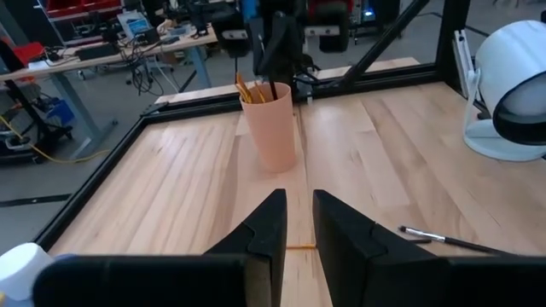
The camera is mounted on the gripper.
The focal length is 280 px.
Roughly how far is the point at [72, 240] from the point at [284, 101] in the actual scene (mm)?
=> The straight-line distance between the point at [72, 240] and the point at [284, 101] is 383 mm.
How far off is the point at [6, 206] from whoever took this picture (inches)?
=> From where the picture was taken, the point at [6, 206] is about 80.7 in away.
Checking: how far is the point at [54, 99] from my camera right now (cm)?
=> The camera sees the point at [54, 99] at a depth of 286.3 cm.
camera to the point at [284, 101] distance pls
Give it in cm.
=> From the viewpoint of this photo, the point at [284, 101] is 39.4 cm away.
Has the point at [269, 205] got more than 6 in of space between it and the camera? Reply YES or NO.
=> NO
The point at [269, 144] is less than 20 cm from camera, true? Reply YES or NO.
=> NO
